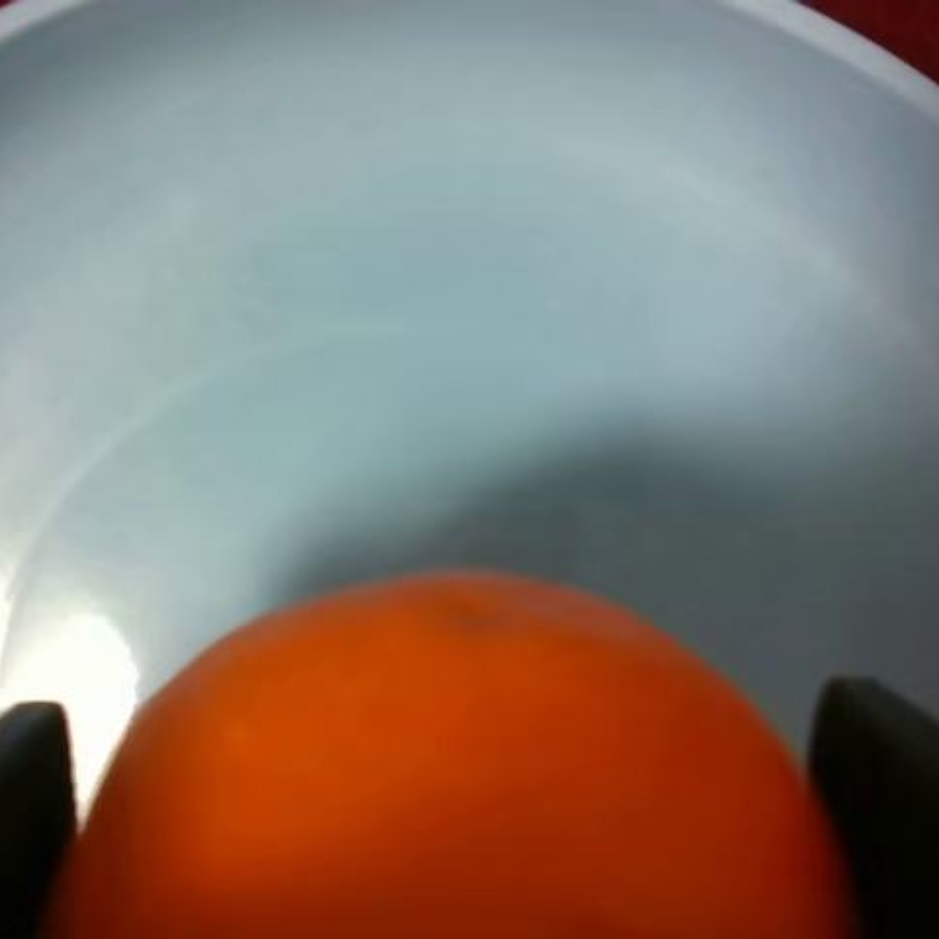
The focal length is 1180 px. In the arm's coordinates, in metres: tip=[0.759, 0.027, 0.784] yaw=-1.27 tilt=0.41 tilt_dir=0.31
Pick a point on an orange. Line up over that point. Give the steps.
Orange: pixel (396, 816)
Spot straight below the gripper: (446, 767)
Error right in the image: about -0.005 m
Error up in the image: about 0.004 m
Image right, in the arm's axes = (cos(yaw), sin(yaw)) = (cos(-1.27), sin(-1.27)) = (0.296, -0.955)
Image up, in the arm's axes = (-sin(yaw), cos(yaw)) = (0.955, 0.296)
Move = error right * image right + error up * image up = -0.005 * (0.296, -0.955) + 0.004 * (0.955, 0.296) = (0.002, 0.006) m
New position = tip + move = (0.759, 0.027) + (0.002, 0.006) = (0.761, 0.033) m
Distance to move = sqrt(0.002^2 + 0.006^2) = 0.006 m
Lined up already (within 0.02 m)? 0.006 < 0.02, so yes
